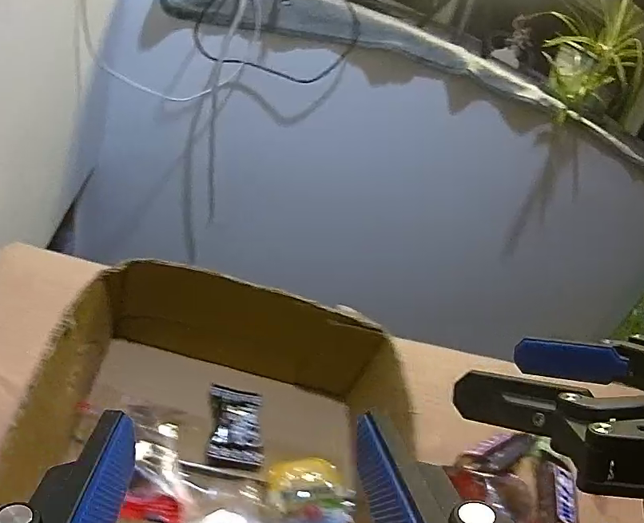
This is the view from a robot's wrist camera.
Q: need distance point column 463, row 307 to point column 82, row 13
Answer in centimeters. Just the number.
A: 80.3
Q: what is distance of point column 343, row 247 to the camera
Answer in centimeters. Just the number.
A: 81.7
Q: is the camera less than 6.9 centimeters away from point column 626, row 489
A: Nope.
